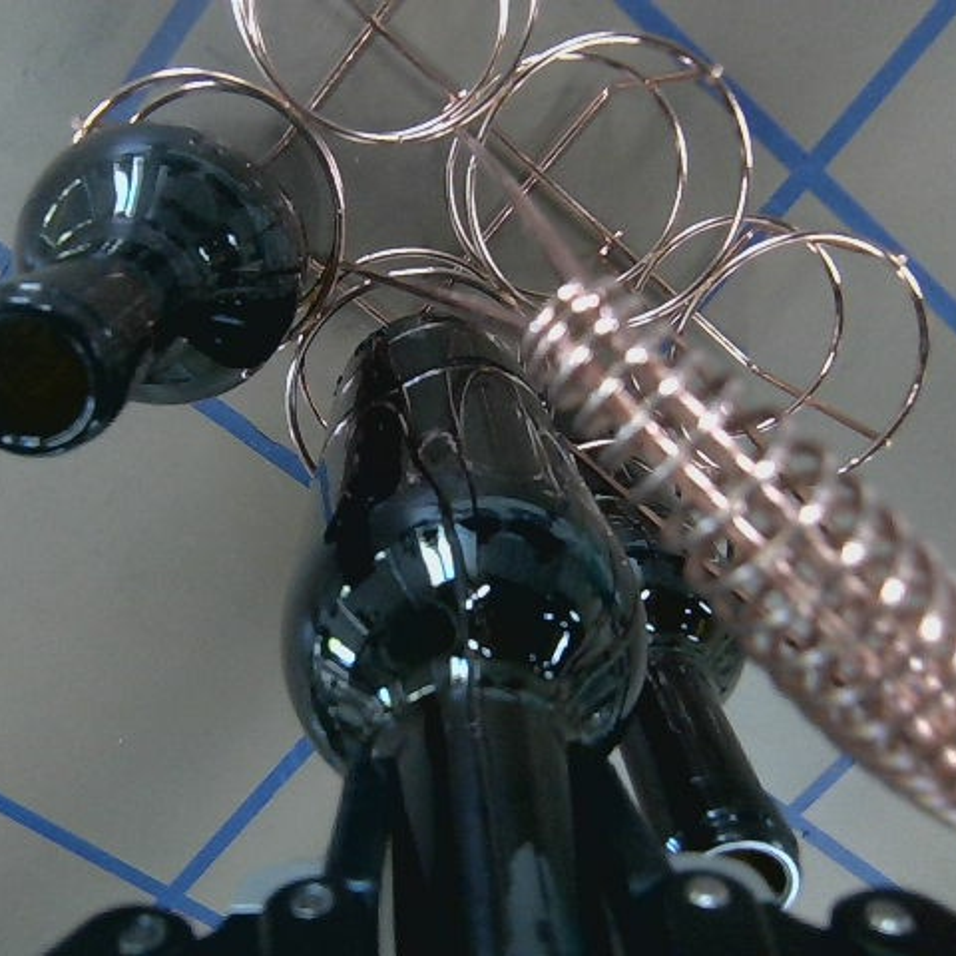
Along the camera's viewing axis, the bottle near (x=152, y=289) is 20 centimetres out.
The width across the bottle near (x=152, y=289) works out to 7 centimetres.
